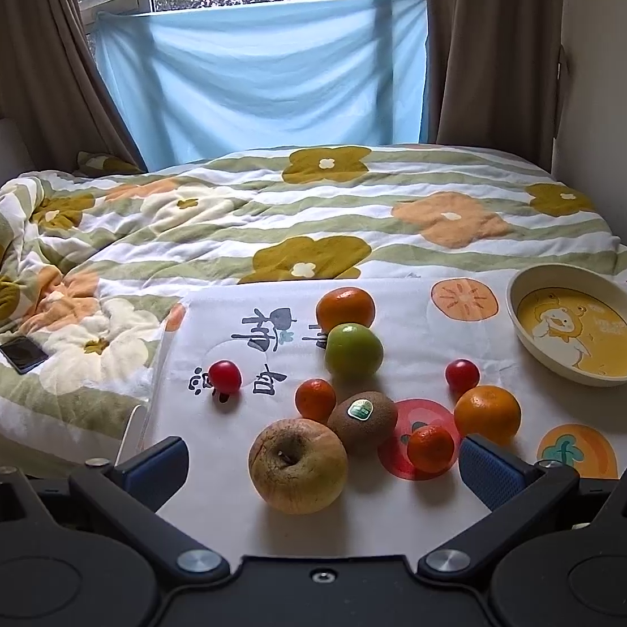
Operator: Not the length, the width: how wide is the wrinkled yellow apple located at (298, 466)?
Robot: About 0.072 metres.
Operator: What distance separates the wrinkled yellow apple located at (298, 466) from the camera?
Robot: It's about 0.291 metres away.
